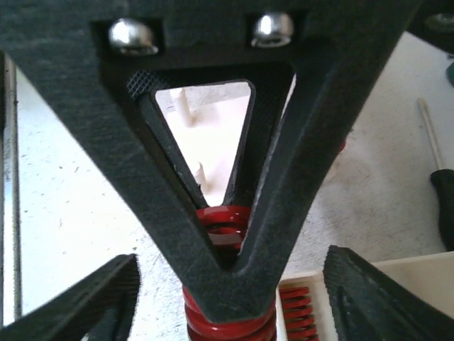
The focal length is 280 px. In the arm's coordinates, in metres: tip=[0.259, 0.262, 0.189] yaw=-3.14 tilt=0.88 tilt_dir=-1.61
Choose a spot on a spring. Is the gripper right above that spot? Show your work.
Spring: pixel (227, 330)
Spot straight below the gripper: (227, 264)
Error right in the image ≈ -0.001 m
Error up in the image ≈ -0.019 m
Image right, in the arm's axes = (cos(yaw), sin(yaw)) = (cos(-3.14), sin(-3.14)) = (-1.000, -0.002)
Image up, in the arm's axes = (-sin(yaw), cos(yaw)) = (0.002, -1.000)
Move = error right * image right + error up * image up = -0.001 * (-1.000, -0.002) + (-0.019) * (0.002, -1.000) = (0.001, 0.019) m
Goal = tip + move = (0.259, 0.262) + (0.001, 0.019) = (0.260, 0.281) m
Distance to move = sqrt(0.001^2 + 0.019^2) = 0.019 m
Lined up (within 0.02 m)? 0.019 < 0.02, so yes
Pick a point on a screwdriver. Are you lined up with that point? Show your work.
Screwdriver: pixel (443, 206)
Spot straight below the gripper: (227, 264)
Error right in the image ≈ 0.218 m
Error up in the image ≈ 0.066 m
Image right, in the arm's axes = (cos(yaw), sin(yaw)) = (cos(-3.14), sin(-3.14)) = (-1.000, -0.002)
Image up, in the arm's axes = (-sin(yaw), cos(yaw)) = (0.002, -1.000)
Move = error right * image right + error up * image up = 0.218 * (-1.000, -0.002) + 0.066 * (0.002, -1.000) = (-0.218, -0.066) m
Goal = tip + move = (0.259, 0.262) + (-0.218, -0.066) = (0.041, 0.196) m
Distance to move = sqrt((-0.218)^2 + (-0.066)^2) = 0.228 m
Lined up (within 0.02 m)? 0.228 >= 0.02, so no
